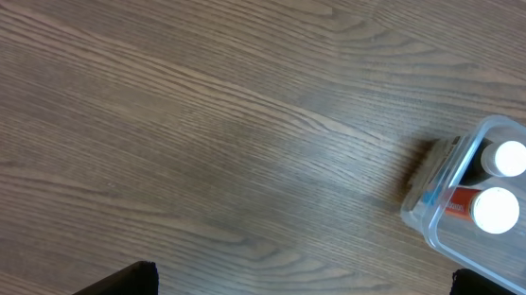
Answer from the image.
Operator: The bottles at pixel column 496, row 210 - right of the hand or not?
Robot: Yep
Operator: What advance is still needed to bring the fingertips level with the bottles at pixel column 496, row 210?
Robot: 11.8 cm
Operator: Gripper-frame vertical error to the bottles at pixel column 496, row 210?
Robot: 5.2 cm down
